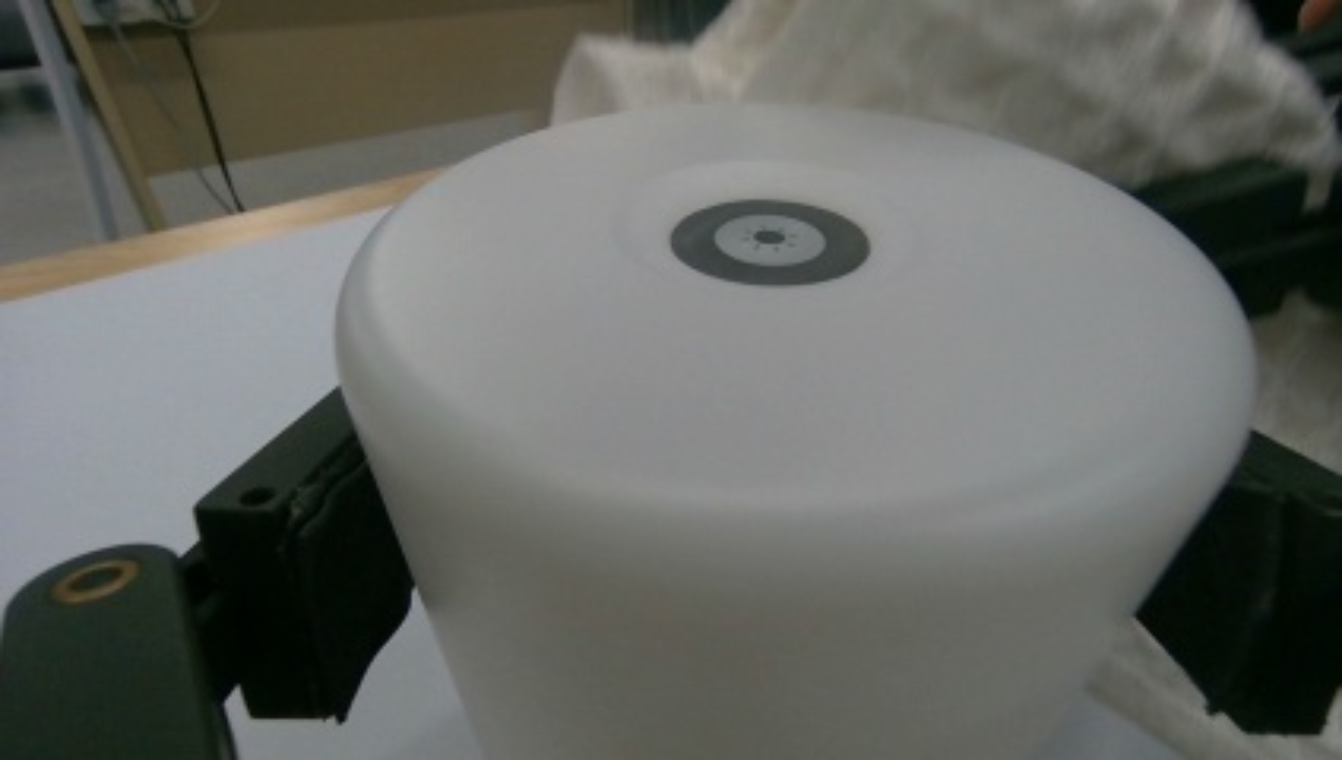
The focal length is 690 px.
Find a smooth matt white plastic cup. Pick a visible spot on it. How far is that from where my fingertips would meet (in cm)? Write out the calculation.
Where the fingertips would meet: pixel (732, 392), depth ≈ 11.2 cm
Smooth matt white plastic cup: pixel (792, 460), depth ≈ 4.9 cm
Forward = object depth - fingertip depth = 4.9 - 11.2 = -6.3 cm
Right of the fingertips ≈ -0.1 cm
Down from the fingertips ≈ 0.4 cm
Distance = sqrt(forward^2 + right^2 + down^2) = sqrt((-6.3)^2 + (-0.1)^2 + 0.4^2) = 6.3 cm
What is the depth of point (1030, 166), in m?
0.079
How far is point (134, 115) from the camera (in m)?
1.268
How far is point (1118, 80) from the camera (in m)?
0.097
